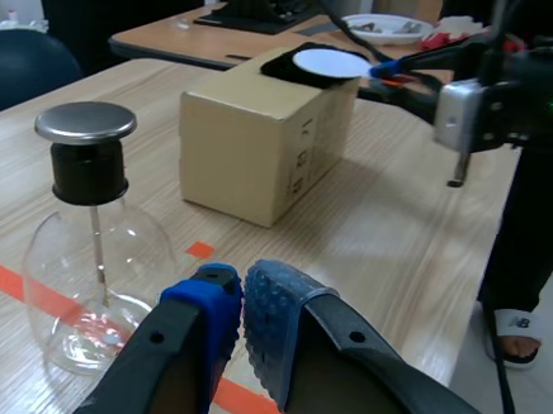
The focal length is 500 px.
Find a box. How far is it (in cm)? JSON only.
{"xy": [265, 141], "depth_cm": 39.9}
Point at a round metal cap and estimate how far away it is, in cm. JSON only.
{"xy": [86, 122], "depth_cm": 24.2}
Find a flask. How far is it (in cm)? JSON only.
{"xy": [99, 294], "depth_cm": 27.9}
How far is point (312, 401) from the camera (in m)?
0.103
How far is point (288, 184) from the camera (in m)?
0.436
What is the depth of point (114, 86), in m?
0.731
